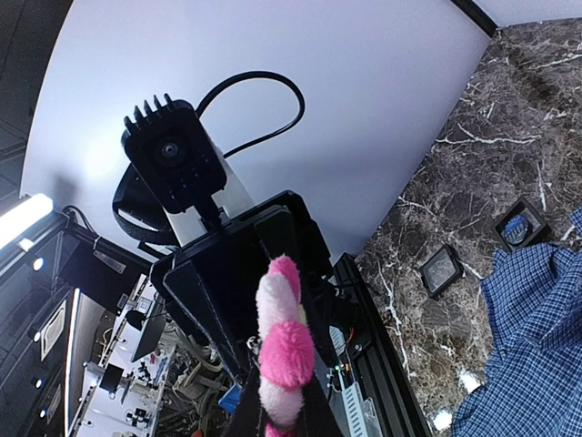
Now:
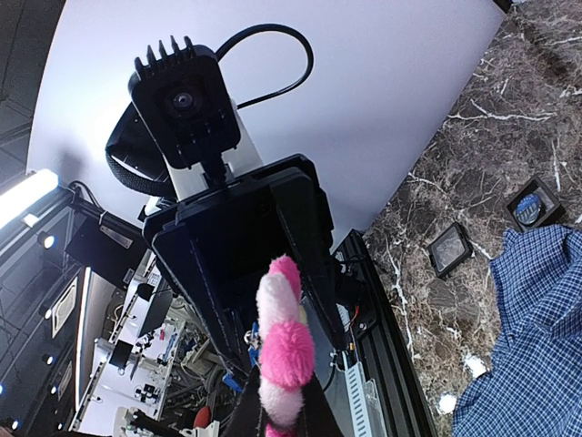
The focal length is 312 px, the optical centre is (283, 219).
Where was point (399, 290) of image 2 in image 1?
[393, 312]
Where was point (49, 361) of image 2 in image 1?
[38, 385]
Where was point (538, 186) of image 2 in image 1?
[525, 206]
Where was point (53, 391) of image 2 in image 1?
[42, 414]
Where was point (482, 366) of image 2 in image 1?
[476, 381]
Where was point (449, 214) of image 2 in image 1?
[439, 236]
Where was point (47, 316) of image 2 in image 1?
[36, 338]
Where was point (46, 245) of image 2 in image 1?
[35, 267]
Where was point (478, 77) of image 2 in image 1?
[465, 102]
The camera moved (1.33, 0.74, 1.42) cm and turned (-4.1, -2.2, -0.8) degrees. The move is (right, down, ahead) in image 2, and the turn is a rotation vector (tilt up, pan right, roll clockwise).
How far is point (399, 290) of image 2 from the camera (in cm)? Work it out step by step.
Match in image 1: (393, 312)
Lens distortion: too large to triangulate
Estimated depth ≈ 52.6 cm
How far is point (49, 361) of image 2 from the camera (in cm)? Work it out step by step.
Match in image 1: (38, 385)
Lens distortion: too large to triangulate
Estimated depth ≈ 382.6 cm
